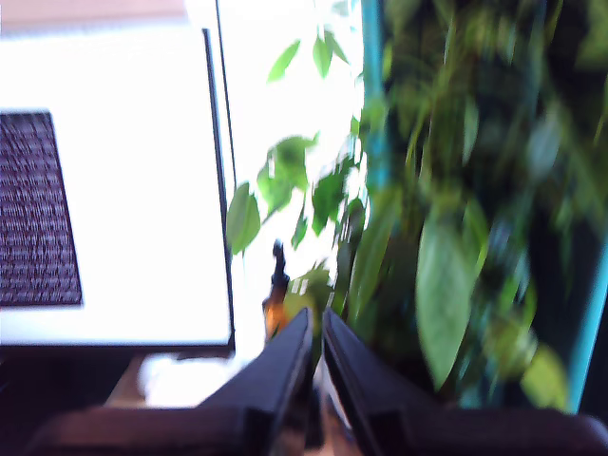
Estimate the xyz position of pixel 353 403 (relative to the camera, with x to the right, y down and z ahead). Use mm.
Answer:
(8, 33, 82)

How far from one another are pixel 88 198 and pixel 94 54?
13.3 centimetres

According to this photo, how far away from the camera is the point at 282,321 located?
55.1cm

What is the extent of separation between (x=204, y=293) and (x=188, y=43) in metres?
0.24

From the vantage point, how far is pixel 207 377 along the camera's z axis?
0.52m

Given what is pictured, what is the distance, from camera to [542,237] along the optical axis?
1.345 feet

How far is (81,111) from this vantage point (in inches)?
15.89

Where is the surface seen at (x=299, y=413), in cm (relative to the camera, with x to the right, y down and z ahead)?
(-0.2, 4.4, 10.3)

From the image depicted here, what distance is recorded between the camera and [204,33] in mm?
388

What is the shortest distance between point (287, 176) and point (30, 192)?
254mm

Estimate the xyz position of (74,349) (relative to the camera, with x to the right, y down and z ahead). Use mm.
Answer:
(-254, 131, 470)

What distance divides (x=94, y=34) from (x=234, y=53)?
0.543ft

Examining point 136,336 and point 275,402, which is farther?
point 136,336

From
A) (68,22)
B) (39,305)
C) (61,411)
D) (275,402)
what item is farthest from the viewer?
(61,411)

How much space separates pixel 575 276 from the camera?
41.5 cm

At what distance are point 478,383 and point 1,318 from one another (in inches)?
19.75

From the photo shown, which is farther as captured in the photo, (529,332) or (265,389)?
(529,332)

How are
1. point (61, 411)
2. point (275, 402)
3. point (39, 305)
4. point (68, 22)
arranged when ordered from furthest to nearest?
point (61, 411)
point (39, 305)
point (68, 22)
point (275, 402)

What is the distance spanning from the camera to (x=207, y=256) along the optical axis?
1.448 feet

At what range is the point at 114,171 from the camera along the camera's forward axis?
418 millimetres

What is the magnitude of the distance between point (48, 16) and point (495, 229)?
0.45 m

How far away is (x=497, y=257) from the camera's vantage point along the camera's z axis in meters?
0.41

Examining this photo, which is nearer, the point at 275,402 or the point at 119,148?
the point at 275,402
